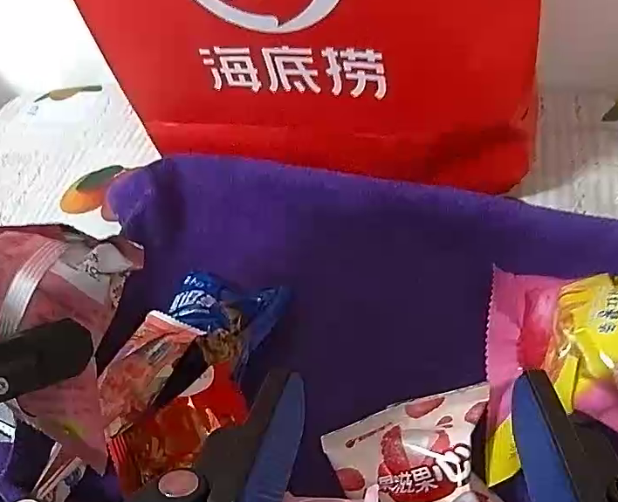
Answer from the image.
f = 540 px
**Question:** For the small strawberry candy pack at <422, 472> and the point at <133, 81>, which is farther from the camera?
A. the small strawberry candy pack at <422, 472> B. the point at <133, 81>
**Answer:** B. the point at <133, 81>

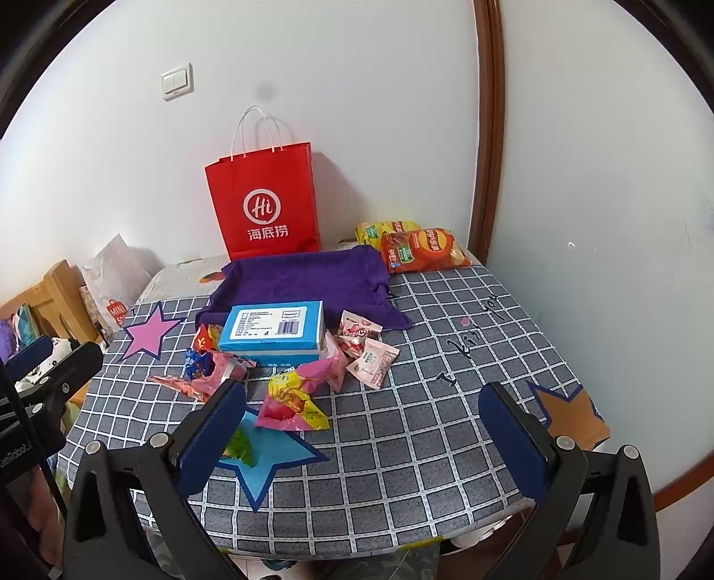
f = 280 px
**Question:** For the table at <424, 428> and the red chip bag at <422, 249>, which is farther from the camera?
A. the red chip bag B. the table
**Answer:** A. the red chip bag

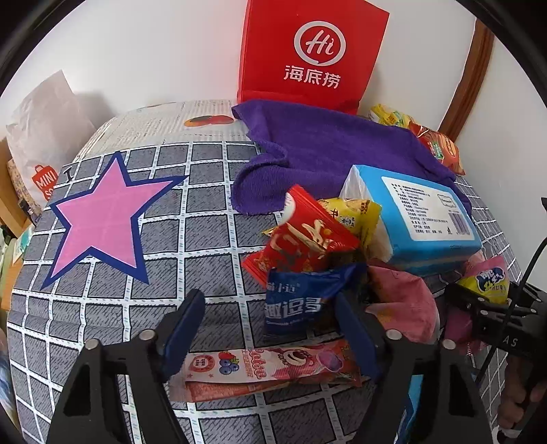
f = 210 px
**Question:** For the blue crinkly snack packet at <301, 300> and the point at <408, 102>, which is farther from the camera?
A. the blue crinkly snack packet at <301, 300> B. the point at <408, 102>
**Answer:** B. the point at <408, 102>

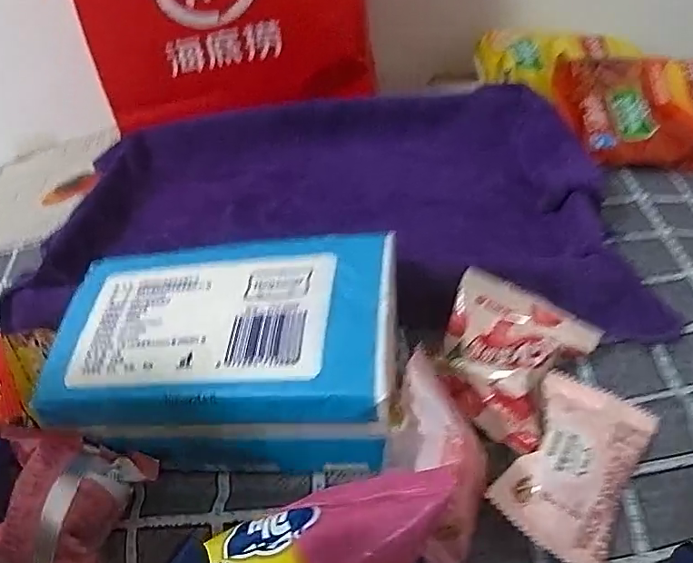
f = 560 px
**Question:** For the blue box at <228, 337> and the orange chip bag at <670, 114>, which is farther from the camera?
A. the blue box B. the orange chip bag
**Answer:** B. the orange chip bag

